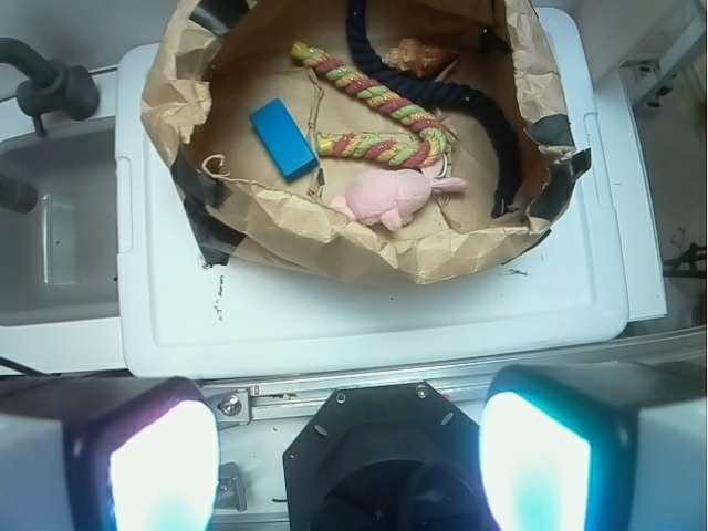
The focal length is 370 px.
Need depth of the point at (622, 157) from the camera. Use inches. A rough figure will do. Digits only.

12

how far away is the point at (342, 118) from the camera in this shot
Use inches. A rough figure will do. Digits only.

12

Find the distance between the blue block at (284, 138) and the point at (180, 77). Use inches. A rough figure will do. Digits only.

4

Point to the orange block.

No orange block in view

